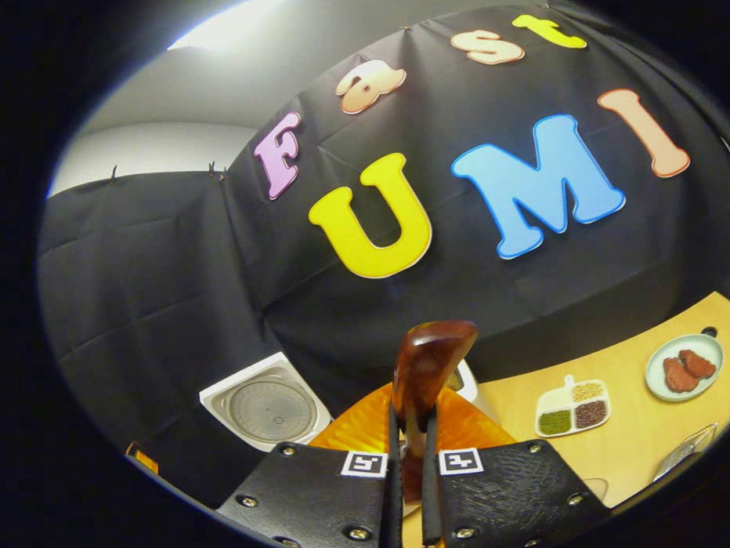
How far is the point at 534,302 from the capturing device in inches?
19.80

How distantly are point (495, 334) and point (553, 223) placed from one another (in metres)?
0.35

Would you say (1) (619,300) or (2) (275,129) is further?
(2) (275,129)

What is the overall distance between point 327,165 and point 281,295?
522mm

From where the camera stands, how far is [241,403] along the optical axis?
41.7 centimetres

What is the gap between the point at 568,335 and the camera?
461 millimetres

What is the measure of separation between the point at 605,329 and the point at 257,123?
2858 millimetres

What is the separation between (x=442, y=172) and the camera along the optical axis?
554 mm

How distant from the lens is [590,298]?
0.41m

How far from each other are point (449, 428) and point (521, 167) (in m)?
0.60

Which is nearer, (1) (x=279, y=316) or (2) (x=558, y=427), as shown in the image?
(2) (x=558, y=427)

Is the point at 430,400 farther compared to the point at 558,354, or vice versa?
the point at 558,354

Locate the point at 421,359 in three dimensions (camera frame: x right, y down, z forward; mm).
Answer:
(18, 32, 77)

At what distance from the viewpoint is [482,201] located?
524mm

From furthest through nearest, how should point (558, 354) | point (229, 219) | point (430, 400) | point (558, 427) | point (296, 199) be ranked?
point (229, 219), point (296, 199), point (558, 354), point (558, 427), point (430, 400)

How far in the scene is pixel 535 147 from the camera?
41.3 cm

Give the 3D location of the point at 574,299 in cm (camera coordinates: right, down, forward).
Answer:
(48.7, 7.0, 44.1)

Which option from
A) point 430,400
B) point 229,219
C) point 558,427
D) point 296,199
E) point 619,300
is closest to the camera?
point 430,400

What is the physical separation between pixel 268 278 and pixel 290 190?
0.37 metres

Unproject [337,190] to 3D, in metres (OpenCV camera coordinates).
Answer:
(-0.085, -0.270, 0.695)

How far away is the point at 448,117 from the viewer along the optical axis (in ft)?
1.66

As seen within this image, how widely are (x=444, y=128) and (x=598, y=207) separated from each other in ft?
1.43

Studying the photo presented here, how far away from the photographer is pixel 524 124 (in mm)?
408
